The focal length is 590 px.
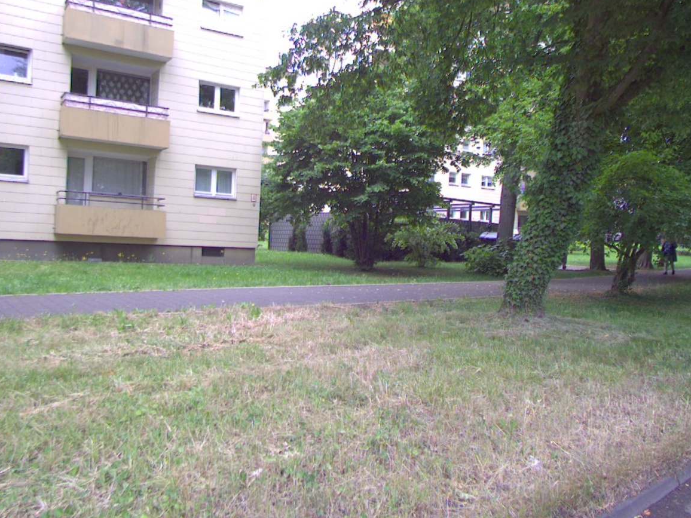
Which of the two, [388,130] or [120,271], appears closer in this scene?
[120,271]

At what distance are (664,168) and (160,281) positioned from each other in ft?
34.0

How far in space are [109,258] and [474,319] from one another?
12.3 m

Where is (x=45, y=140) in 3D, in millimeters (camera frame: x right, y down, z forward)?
(-8515, -3233, 16074)

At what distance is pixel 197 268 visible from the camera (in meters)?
15.7

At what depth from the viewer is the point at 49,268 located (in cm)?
1365

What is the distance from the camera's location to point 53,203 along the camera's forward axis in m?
16.3

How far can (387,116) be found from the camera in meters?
17.6

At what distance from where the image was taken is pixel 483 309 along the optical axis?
32.7ft

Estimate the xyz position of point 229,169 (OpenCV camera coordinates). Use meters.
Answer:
(-3.96, -2.90, 19.78)

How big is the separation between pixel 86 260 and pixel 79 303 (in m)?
8.72

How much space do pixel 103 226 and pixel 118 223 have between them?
0.44 metres

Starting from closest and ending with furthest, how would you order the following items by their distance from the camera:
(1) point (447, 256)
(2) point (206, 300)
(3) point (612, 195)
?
(2) point (206, 300) → (3) point (612, 195) → (1) point (447, 256)

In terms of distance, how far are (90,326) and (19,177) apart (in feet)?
38.4

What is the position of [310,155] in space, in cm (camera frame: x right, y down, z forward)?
(-110, -309, 1816)

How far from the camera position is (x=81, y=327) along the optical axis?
21.3ft

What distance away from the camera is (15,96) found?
51.1 feet

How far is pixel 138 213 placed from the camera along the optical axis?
16900 mm

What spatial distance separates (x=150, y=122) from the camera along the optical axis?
16972mm

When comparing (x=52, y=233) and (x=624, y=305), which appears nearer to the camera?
(x=624, y=305)

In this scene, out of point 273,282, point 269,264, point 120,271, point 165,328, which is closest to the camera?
point 165,328

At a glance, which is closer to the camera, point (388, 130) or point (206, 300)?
point (206, 300)

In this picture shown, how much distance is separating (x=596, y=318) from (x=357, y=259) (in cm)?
1091
